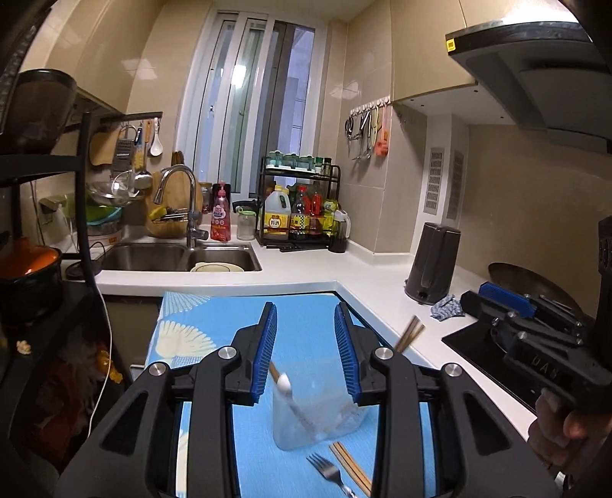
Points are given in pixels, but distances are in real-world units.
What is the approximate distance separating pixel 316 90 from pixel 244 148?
0.56 m

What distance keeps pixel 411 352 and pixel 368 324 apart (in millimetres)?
180

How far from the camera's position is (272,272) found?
80.4 cm

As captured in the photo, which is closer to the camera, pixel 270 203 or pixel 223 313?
pixel 223 313

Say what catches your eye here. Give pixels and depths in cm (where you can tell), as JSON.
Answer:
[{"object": "clear plastic cup", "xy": [318, 406]}, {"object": "glossy beige wall tiles", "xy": [368, 73], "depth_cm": 90.2}]

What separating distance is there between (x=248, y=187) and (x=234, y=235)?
0.28 m

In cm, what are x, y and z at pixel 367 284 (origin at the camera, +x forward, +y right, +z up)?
(78.4, 21.0, -12.2)

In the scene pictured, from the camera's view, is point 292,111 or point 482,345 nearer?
point 482,345

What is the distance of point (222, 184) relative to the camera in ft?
3.52

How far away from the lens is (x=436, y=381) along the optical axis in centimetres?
6.5

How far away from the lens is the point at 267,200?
1061 millimetres

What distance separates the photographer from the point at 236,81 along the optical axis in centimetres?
105.4

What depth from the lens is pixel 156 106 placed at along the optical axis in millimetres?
853

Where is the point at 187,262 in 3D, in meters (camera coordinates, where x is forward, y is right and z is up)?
(0.873, -0.485, -0.053)

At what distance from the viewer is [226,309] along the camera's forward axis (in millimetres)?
602

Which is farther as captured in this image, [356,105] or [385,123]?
[356,105]

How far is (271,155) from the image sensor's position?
1.04 meters

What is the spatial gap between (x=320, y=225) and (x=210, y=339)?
84.3cm
